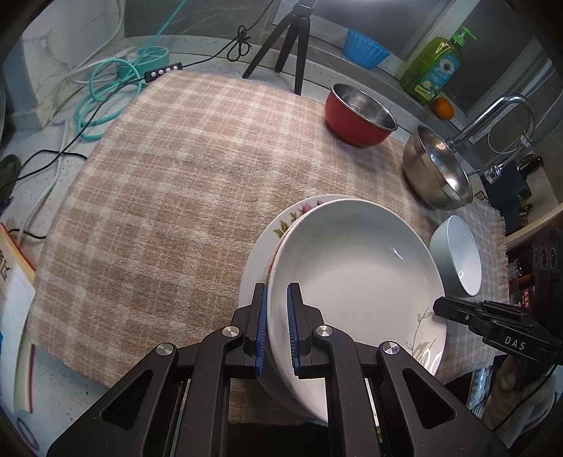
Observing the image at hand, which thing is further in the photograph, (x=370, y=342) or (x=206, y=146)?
(x=206, y=146)

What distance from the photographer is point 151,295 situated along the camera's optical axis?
0.14m

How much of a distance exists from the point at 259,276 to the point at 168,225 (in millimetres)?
89

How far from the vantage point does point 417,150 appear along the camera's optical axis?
0.23 metres

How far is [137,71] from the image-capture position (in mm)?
213

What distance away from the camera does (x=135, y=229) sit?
150 millimetres

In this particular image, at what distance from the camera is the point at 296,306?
3.76 inches

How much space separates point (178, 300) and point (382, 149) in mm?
333

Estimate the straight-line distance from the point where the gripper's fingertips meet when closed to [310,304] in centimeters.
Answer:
2.9

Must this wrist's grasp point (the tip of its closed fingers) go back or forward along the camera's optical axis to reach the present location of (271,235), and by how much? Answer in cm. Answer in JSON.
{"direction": "forward", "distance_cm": 2.2}

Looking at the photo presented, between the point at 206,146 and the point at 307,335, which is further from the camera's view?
the point at 206,146

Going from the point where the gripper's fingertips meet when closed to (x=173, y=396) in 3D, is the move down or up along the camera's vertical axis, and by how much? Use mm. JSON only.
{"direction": "down", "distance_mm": 21}

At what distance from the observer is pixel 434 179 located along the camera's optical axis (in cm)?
21.6

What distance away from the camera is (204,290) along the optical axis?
152mm

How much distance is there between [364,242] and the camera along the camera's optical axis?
0.17 metres

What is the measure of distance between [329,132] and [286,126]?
0.205ft

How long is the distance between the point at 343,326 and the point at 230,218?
0.12m

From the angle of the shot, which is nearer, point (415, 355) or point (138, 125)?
point (415, 355)

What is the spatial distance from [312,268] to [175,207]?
121 mm

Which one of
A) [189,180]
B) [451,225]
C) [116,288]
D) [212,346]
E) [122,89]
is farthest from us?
[122,89]

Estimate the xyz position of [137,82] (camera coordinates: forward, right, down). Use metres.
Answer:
(0.245, -0.243, -0.260)

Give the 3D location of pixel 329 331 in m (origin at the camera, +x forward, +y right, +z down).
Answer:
(0.077, 0.020, 0.038)

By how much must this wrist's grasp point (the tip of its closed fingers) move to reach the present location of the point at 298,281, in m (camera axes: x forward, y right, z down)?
(0.010, 0.014, -0.003)

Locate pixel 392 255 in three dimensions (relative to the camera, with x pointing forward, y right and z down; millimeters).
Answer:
(178, 104, 20)

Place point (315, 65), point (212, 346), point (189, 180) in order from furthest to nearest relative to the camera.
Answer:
point (315, 65)
point (189, 180)
point (212, 346)

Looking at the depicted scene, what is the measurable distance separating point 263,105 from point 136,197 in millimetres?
192

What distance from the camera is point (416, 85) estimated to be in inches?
13.13
